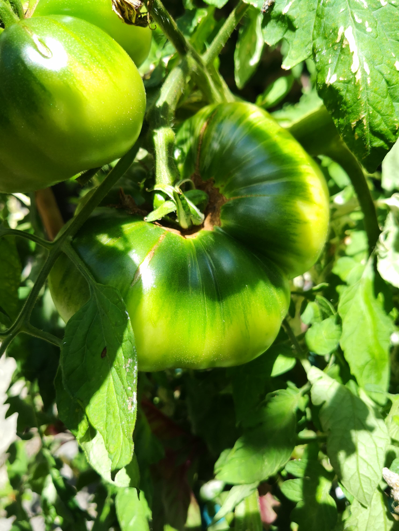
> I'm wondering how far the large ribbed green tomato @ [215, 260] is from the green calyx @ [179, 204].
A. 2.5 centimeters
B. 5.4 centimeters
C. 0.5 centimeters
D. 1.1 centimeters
A
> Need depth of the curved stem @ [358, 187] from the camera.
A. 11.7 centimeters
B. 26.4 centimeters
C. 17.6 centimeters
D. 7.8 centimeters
B
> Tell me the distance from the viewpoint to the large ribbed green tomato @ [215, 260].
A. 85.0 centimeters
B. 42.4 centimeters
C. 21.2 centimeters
C
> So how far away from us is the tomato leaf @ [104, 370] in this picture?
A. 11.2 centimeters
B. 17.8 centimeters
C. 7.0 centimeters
B
